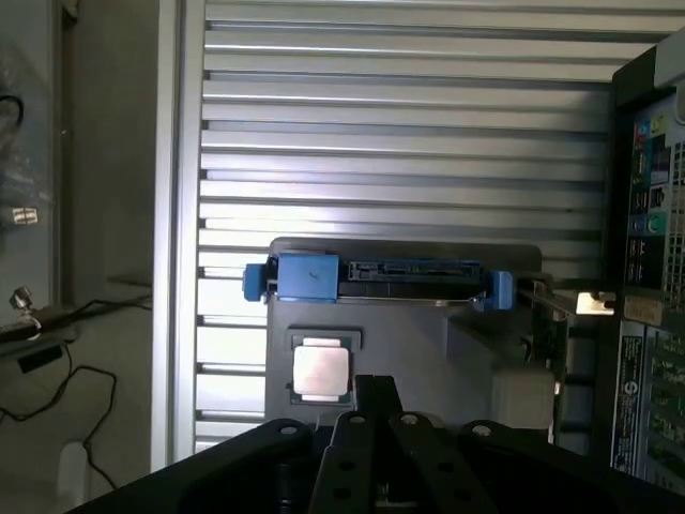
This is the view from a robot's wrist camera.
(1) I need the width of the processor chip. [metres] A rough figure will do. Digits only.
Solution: 0.04
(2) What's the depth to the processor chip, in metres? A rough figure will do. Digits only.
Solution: 0.32
